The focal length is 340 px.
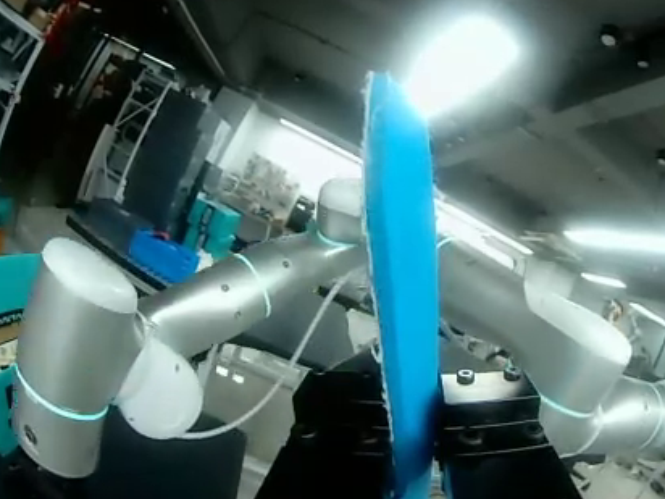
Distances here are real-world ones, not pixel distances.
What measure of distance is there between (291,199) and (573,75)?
3707 mm

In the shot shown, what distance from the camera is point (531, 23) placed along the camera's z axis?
1670 millimetres

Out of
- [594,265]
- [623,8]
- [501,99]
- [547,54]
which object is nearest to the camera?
[623,8]

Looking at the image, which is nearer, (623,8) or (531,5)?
(623,8)

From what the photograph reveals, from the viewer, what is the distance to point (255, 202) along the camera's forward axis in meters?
4.645

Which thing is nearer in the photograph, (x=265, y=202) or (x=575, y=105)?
(x=575, y=105)

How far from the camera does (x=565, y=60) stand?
1785mm

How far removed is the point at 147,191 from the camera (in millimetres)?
1732

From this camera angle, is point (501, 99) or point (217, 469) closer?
point (217, 469)

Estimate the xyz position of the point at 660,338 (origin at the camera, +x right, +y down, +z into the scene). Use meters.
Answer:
(5.668, 1.909, 3.866)

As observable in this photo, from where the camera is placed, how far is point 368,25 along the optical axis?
2636 millimetres

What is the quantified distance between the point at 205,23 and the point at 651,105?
4541 millimetres

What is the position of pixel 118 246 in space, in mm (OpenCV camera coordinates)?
(-1027, 20, 1393)

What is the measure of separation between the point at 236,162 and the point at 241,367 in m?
3.847

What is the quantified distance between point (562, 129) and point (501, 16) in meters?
1.232

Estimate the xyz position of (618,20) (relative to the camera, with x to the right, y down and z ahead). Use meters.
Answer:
(1.642, -1.366, 1.141)

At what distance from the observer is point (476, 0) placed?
1760 millimetres

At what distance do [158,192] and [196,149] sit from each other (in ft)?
1.061

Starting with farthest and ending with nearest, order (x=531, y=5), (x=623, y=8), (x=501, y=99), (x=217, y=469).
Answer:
1. (x=501, y=99)
2. (x=531, y=5)
3. (x=623, y=8)
4. (x=217, y=469)

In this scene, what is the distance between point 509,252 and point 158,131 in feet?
15.126

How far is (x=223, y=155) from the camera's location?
4.747 meters

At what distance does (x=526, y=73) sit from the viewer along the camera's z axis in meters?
2.180

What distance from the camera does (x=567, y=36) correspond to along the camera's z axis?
5.135 ft
